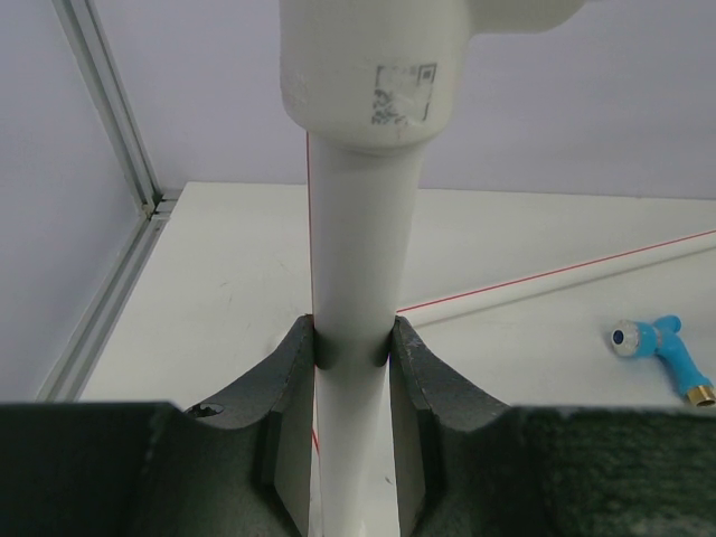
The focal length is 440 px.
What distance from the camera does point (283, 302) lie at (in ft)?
1.636

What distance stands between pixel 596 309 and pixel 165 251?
20.76 inches

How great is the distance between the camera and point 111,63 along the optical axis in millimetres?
524

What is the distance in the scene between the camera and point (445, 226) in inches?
23.63

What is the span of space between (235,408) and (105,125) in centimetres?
61.6

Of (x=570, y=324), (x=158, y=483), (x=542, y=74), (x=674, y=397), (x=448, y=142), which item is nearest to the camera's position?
(x=158, y=483)

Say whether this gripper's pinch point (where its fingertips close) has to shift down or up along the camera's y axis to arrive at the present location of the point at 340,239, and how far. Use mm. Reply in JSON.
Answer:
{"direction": "up", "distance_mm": 25}

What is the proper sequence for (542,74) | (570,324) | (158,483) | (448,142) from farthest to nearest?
(448,142) → (542,74) → (570,324) → (158,483)

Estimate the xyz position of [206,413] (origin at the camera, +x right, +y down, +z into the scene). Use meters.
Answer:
(-0.025, 0.023, 0.072)

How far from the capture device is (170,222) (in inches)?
23.35

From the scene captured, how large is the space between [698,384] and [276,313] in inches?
16.85

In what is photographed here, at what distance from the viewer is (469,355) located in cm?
45.6

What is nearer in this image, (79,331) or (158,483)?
(158,483)

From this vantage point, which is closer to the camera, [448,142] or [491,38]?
[491,38]

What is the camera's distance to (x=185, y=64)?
1.751ft

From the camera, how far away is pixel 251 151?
619 millimetres

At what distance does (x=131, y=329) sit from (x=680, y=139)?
0.740 m

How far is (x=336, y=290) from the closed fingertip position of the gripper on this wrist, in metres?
0.047

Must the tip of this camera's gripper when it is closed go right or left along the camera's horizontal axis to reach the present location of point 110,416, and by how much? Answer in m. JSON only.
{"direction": "left", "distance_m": 0.018}

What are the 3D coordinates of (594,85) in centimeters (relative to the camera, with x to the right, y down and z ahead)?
(29.4, -23.8, 54.5)

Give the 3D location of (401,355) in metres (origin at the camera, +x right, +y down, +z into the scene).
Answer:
(0.010, 0.019, 0.108)

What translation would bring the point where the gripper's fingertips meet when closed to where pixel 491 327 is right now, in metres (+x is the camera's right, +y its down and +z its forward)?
(0.146, 0.040, 0.334)

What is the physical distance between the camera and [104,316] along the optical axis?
526 millimetres

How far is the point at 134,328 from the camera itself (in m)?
0.468

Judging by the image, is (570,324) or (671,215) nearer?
(570,324)

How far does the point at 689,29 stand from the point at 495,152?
24.7cm
